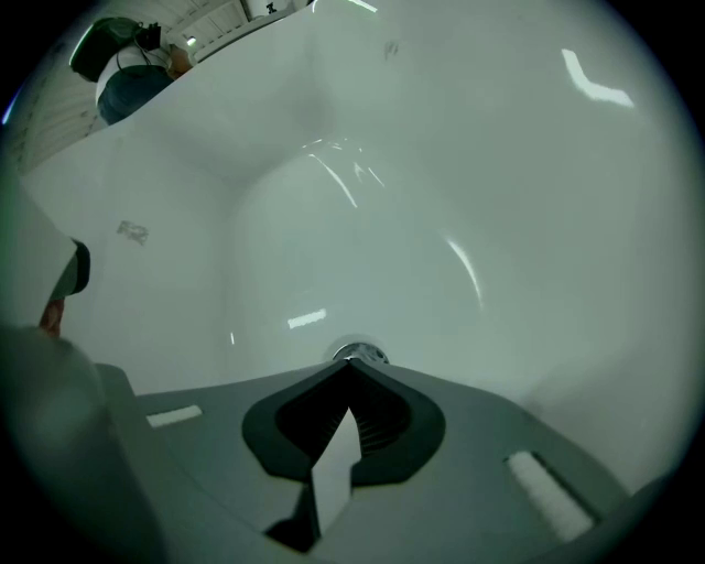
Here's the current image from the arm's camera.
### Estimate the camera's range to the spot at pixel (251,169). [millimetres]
Roughly 448 millimetres.

